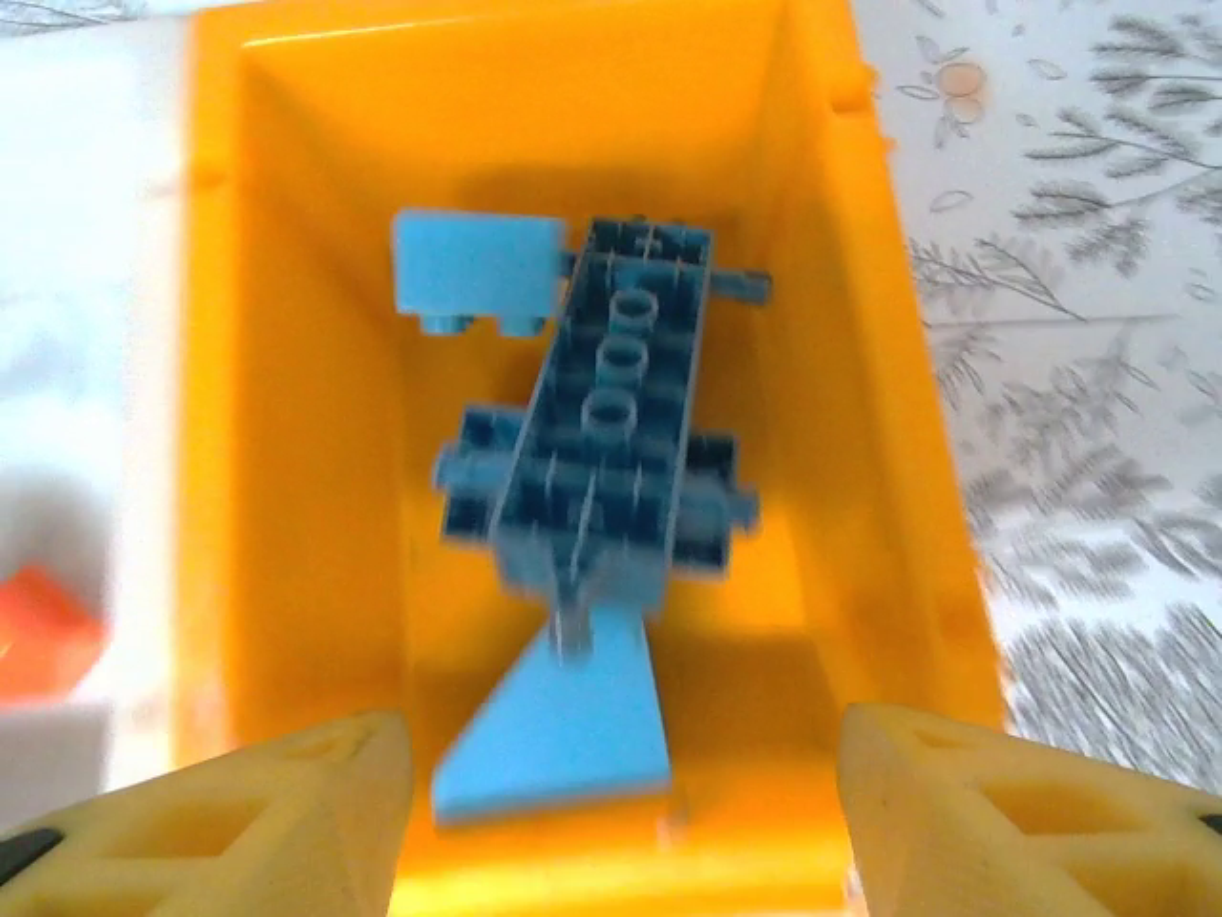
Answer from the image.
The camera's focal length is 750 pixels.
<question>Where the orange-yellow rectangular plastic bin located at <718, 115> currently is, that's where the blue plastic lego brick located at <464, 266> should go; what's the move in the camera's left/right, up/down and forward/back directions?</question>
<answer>right: 5.1 cm; up: 3.6 cm; forward: 1.6 cm</answer>
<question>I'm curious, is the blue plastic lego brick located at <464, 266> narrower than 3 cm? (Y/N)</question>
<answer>Y</answer>
